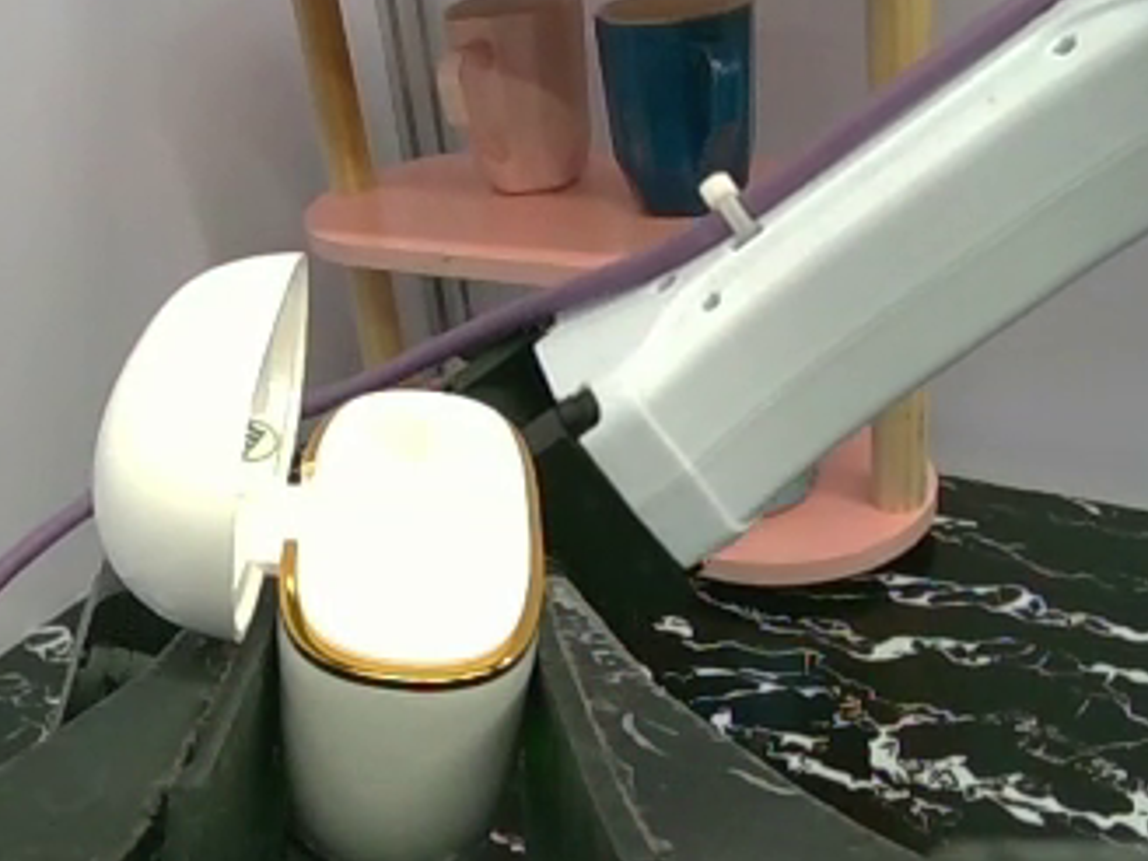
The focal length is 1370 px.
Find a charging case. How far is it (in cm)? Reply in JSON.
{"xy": [400, 540], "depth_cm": 12.0}
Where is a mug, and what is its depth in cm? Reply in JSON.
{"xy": [519, 68], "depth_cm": 78.8}
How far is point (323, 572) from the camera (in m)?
0.116
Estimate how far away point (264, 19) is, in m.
0.928
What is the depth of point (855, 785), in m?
0.624
